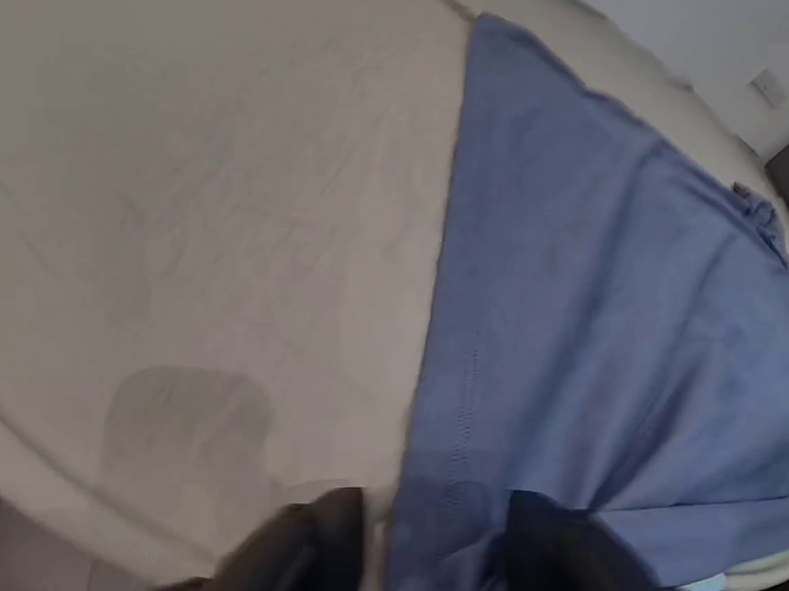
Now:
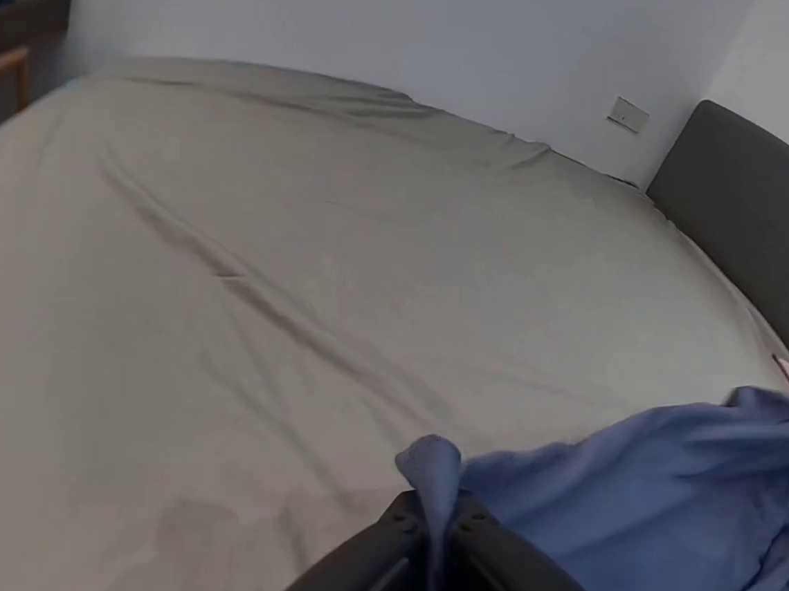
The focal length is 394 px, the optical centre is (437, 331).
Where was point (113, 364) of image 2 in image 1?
[375, 8]
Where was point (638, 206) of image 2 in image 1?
[757, 169]
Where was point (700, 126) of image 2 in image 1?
out of view
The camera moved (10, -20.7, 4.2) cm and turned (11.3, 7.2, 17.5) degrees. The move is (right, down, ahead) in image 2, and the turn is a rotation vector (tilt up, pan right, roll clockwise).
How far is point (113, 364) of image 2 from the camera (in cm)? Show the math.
In image 1: (375, 8)
Lens distortion: too large to triangulate
Estimated depth ≈ 24.0 cm
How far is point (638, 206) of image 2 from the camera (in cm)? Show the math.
In image 1: (757, 169)
Lens distortion: too large to triangulate
Estimated depth ≈ 121.7 cm
